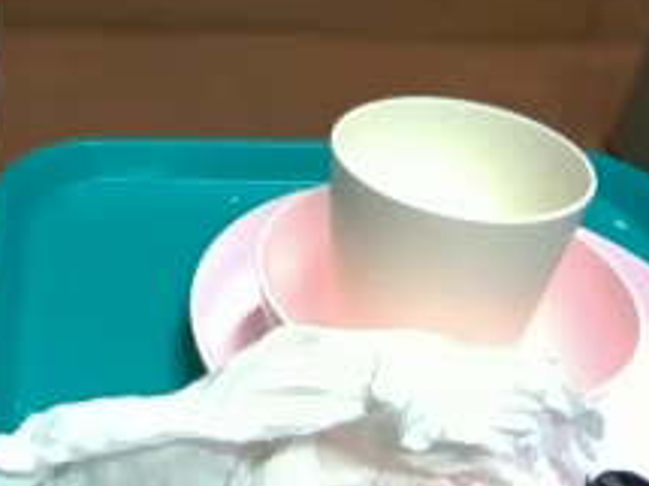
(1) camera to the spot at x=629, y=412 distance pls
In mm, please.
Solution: roughly 348mm
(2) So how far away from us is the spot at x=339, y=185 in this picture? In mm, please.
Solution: roughly 304mm
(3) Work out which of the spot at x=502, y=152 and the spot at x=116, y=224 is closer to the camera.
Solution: the spot at x=502, y=152
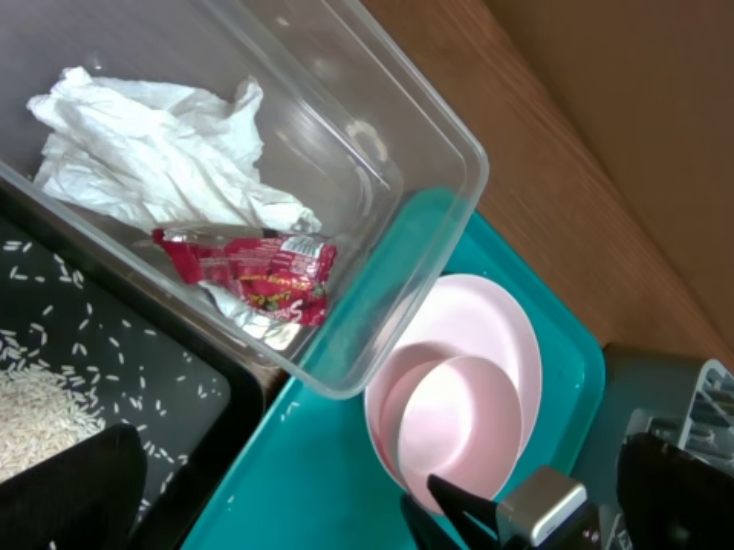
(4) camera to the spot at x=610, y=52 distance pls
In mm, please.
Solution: roughly 438mm
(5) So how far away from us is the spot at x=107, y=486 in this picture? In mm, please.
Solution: roughly 84mm
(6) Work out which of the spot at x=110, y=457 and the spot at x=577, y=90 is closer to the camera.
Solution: the spot at x=110, y=457
